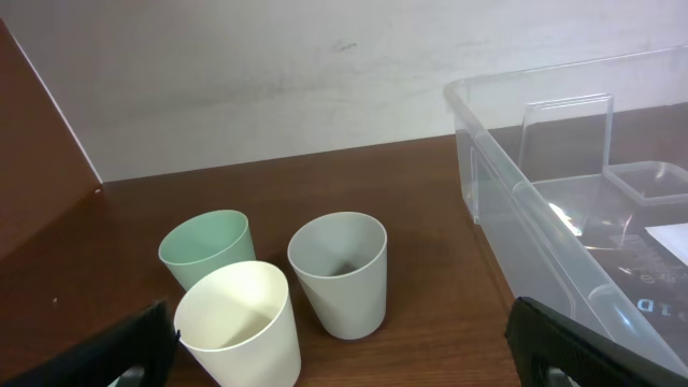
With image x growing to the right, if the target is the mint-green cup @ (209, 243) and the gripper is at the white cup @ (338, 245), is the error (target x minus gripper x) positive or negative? negative
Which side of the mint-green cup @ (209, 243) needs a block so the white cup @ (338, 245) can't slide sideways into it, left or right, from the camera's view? right
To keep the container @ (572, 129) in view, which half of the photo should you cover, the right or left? left
